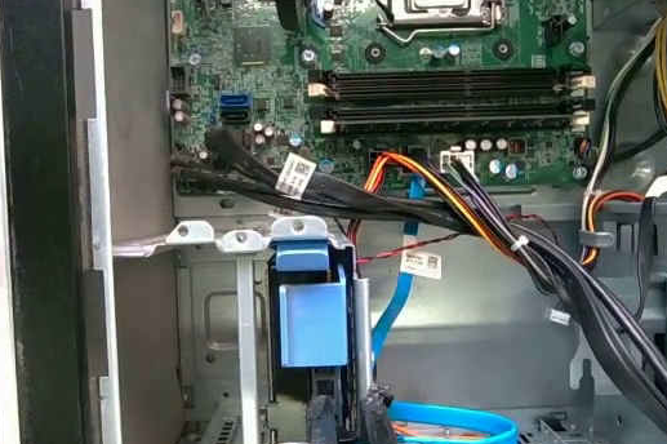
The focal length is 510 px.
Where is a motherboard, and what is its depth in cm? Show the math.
Position in the image: (345, 34)
Endpoints: (170, 45), (586, 45)
Apparent span = 586 - 170 = 416 px
Actual span ≈ 24.1 cm
Depth = focal length * actual span / apparent span = 510 * 24.1 / 416 = 29.5 cm
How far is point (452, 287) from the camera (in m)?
0.32
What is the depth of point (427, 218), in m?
0.25
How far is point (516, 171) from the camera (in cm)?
29.2
